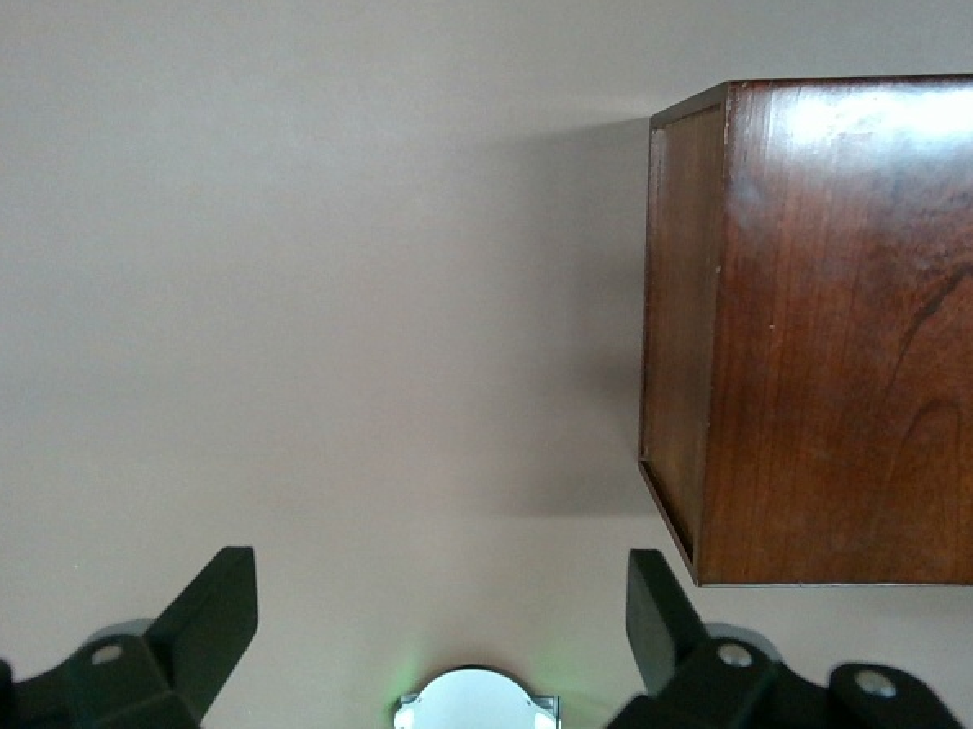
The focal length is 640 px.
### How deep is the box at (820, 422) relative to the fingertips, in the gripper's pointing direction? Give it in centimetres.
Roughly 26.0 centimetres.

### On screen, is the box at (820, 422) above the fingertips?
Yes.

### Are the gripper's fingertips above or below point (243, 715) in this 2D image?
The gripper's fingertips appear above point (243, 715) in the 2D image.

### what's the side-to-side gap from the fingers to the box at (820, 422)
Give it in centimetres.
That's 23.8 centimetres to the right.

